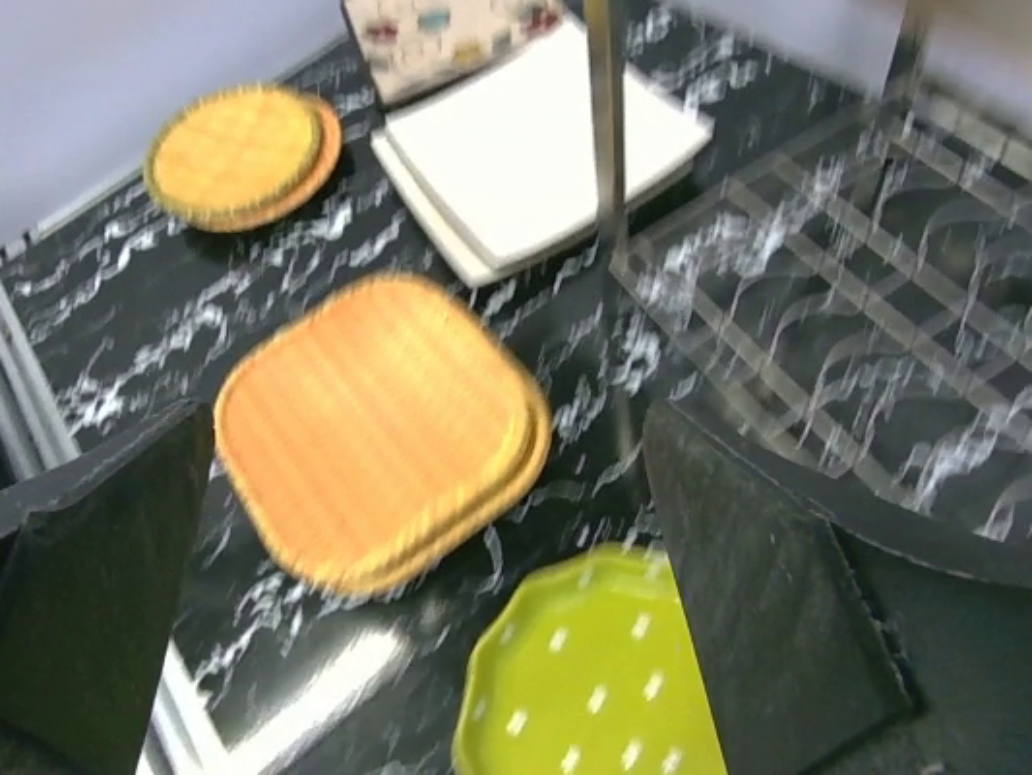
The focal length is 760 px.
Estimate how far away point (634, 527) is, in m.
0.484
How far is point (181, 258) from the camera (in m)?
0.723
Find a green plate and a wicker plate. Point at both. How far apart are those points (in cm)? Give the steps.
Green plate: pixel (585, 686), depth ≈ 43.1 cm
Wicker plate: pixel (382, 427), depth ≈ 54.0 cm
Difference in the image plane ≈ 18.2 cm
Depth difference = 54.0 − 43.1 = 10.9 cm
Straight-line distance = √(difference in the image plane² + depth difference²) = √(18.2² + 10.9²) = 21.2 cm
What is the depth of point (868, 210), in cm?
57.7
